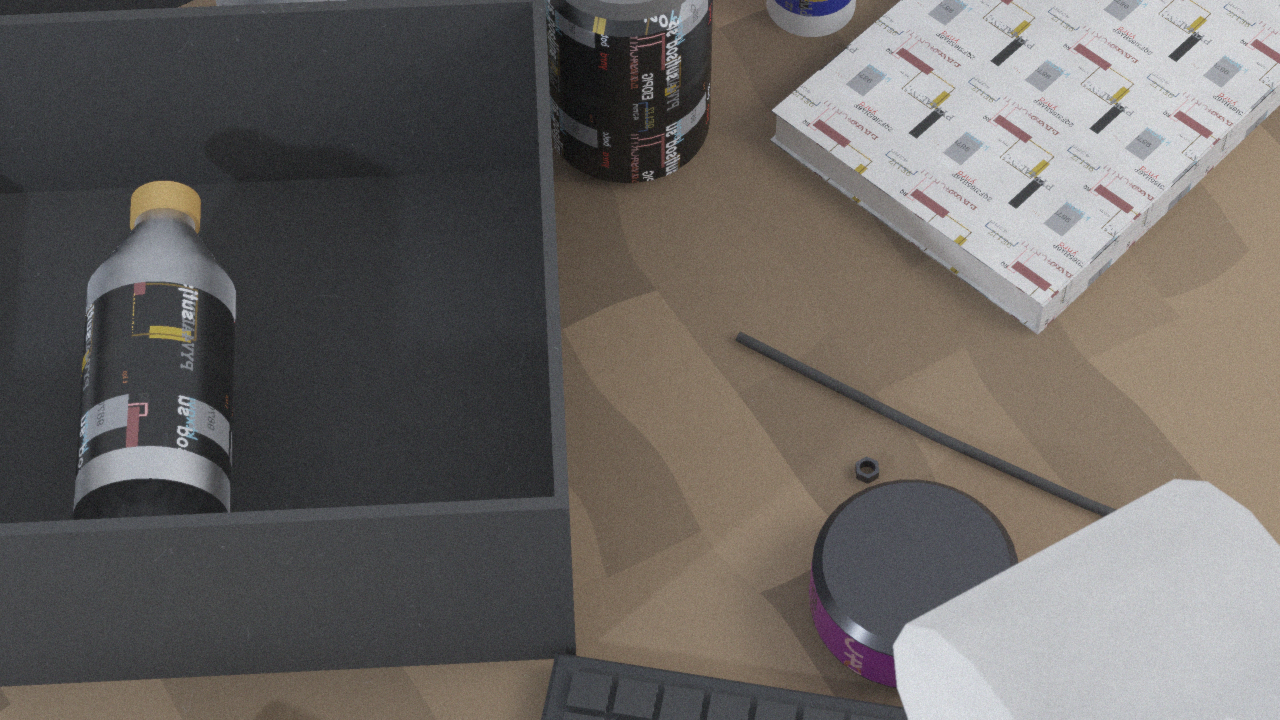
Query: How long would a straight line from the can @ (898,566) to the nut @ (870,464) be? Give it in m.
Result: ~0.08 m.
Query: Estimate the camera's range to the nut @ (870,464). Give it in m.
Result: ~1.26 m.
Query: Depth of pixel (276,339) from the viewer? Give it in m.
Result: ~1.30 m.
Query: Give the depth of the bottle @ (157,369) relative to the camera. Give it in m.
Result: ~1.18 m.
Query: How distant is pixel (243,124) from the bottle @ (157,369)? Give it in m.
Result: ~0.17 m.
